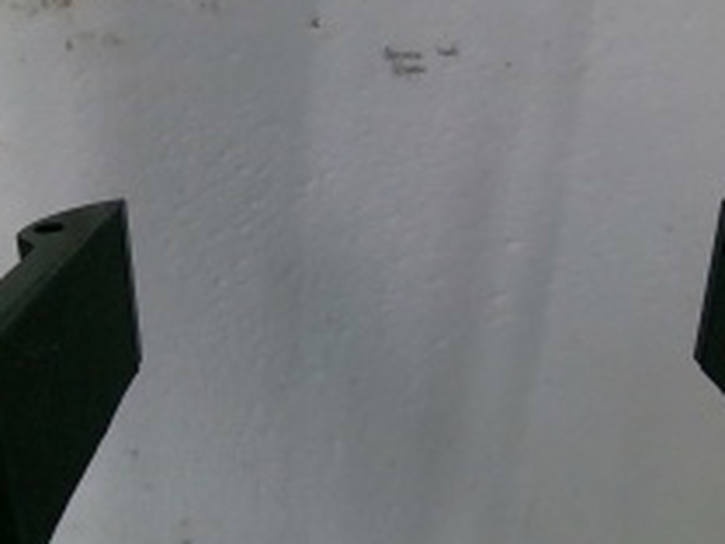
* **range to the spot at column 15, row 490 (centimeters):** 7.2
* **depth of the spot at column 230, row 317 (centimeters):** 18.4
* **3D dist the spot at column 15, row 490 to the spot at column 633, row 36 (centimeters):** 14.1
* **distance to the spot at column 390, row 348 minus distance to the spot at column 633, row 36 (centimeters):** 3.0
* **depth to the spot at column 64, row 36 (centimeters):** 16.1
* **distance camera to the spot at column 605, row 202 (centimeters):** 16.9
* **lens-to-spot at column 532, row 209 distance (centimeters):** 17.0
